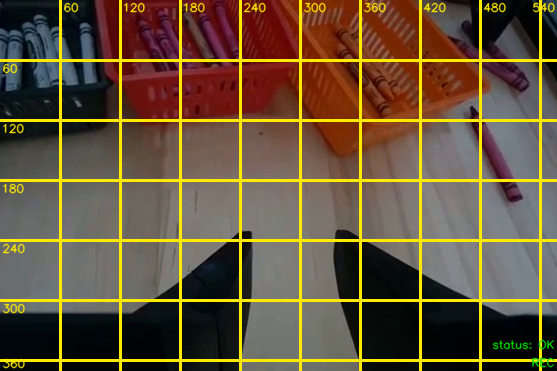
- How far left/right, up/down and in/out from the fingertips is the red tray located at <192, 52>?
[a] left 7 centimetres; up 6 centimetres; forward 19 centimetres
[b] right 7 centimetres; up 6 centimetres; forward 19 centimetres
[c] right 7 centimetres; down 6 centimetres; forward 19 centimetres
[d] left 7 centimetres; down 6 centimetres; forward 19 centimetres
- a
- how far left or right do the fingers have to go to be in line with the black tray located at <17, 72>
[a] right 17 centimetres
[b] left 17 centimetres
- b
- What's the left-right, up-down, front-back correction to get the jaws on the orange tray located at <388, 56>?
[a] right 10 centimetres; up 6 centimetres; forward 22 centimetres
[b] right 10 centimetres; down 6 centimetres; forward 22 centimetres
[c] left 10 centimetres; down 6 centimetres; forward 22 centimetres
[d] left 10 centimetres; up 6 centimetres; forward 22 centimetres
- a
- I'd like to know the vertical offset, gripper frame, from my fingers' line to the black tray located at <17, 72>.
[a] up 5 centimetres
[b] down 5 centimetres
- a
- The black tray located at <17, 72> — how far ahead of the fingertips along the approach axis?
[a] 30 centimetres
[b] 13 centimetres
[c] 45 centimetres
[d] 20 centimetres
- b
